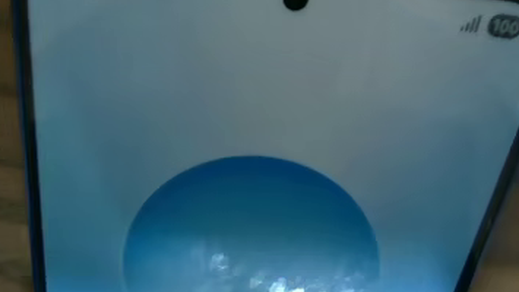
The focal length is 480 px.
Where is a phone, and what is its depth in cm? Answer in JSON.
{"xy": [282, 100], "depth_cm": 7.1}
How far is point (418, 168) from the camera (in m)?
0.075
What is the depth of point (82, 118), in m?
0.072
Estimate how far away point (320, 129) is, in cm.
7.3
